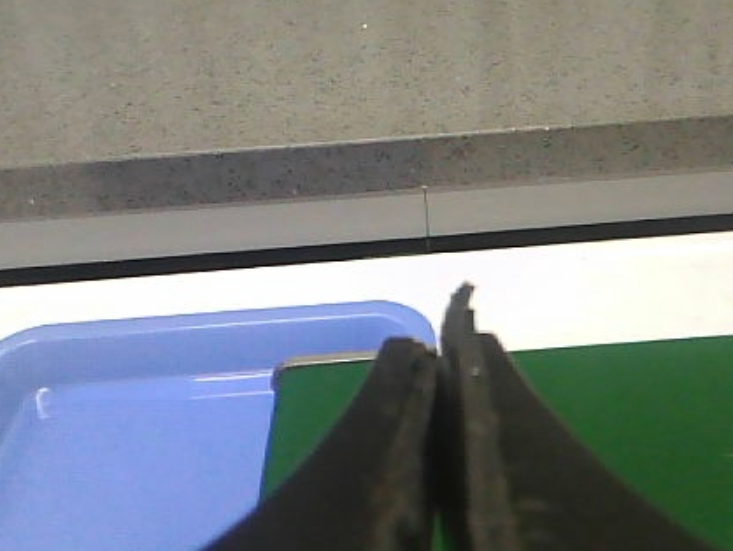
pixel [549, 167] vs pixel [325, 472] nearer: pixel [325, 472]
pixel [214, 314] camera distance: 52.8 cm
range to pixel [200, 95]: 62.4 cm
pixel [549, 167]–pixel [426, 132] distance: 8.6 cm
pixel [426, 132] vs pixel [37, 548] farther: pixel [426, 132]
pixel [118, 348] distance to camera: 52.6 cm
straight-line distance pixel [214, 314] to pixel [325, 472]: 45.4 cm
